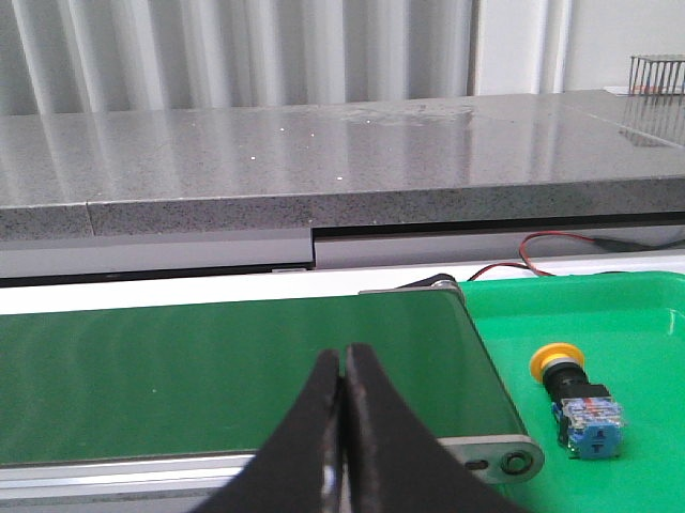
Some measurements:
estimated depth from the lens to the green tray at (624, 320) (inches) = 18.2
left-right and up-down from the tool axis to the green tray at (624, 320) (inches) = 9.6 to the right; 6.1 down
